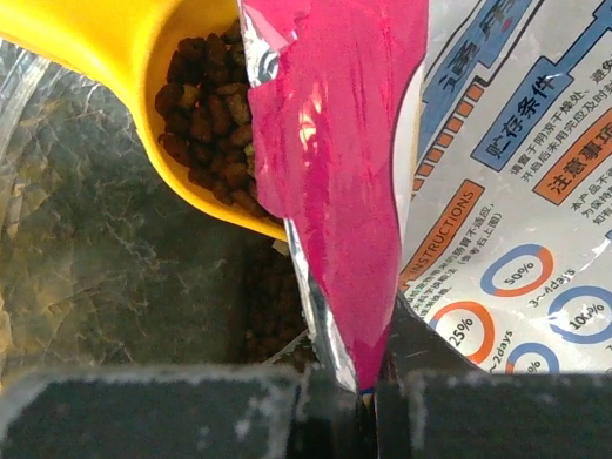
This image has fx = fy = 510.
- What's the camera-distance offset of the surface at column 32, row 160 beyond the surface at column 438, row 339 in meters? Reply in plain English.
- Around 0.14 meters deeper.
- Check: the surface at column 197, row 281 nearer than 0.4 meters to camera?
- Yes.
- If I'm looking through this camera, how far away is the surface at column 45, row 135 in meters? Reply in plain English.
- The depth is 0.23 meters.
